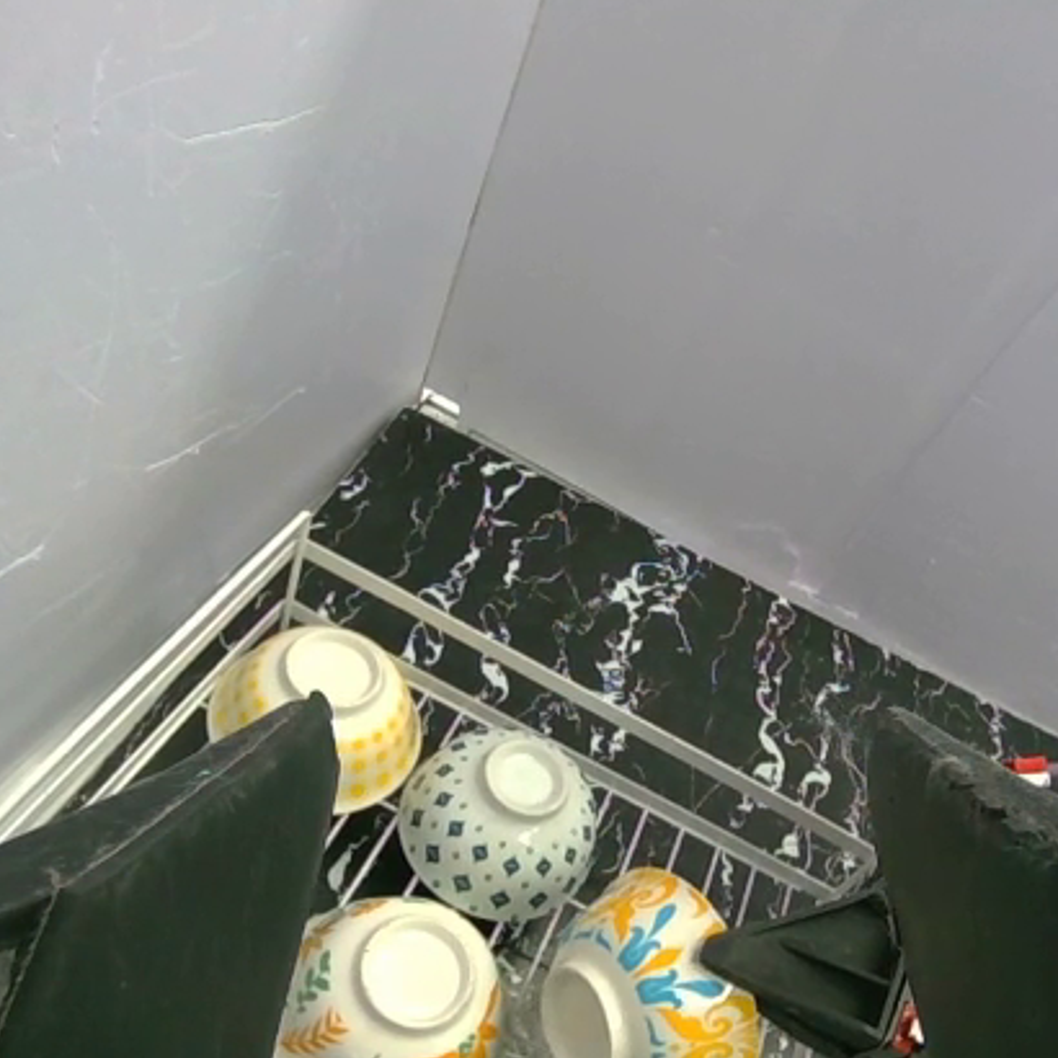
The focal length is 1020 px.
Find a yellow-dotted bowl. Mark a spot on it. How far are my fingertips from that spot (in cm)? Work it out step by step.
Where the fingertips would meet: at (598, 725), depth ~ 14.9 cm
Yellow-dotted bowl: at (334, 664), depth ~ 56.3 cm
Forward = object depth - fingertip depth = 56.3 - 14.9 = 41.4 cm
Right of the fingertips ~ -15.2 cm
Down from the fingertips ~ 1.9 cm
Total distance = sqrt(forward**2 + right**2 + down**2) = sqrt(41.4**2 + (-15.2)**2 + 1.9**2) = 44.1 cm
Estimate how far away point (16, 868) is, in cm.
8.4
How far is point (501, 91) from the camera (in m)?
0.722
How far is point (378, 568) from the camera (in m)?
0.752
